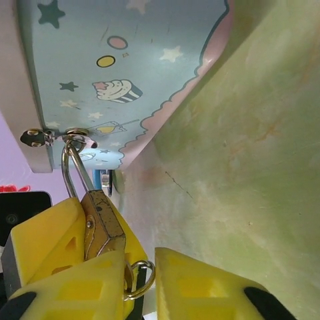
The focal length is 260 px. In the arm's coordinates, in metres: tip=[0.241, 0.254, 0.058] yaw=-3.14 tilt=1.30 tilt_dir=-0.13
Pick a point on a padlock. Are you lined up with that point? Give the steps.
Padlock: pixel (101, 223)
Going straight down, the gripper lands at: (253, 237)
Offset right in the image ≈ -0.015 m
Offset up in the image ≈ 0.009 m
Image right, in the arm's axes = (cos(yaw), sin(yaw)) = (cos(-3.14), sin(-3.14)) = (-1.000, -0.002)
Image up, in the arm's axes = (-sin(yaw), cos(yaw)) = (0.002, -1.000)
Move = offset right × image right + offset up × image up = -0.015 × (-1.000, -0.002) + 0.009 × (0.002, -1.000) = (0.015, -0.009) m
New position = tip + move = (0.241, 0.254) + (0.015, -0.009) = (0.256, 0.245) m
Length of the move = √(0.015² + (-0.009)²) = 0.017 m
Lined up (within 0.02 m)? 0.017 < 0.02, so yes
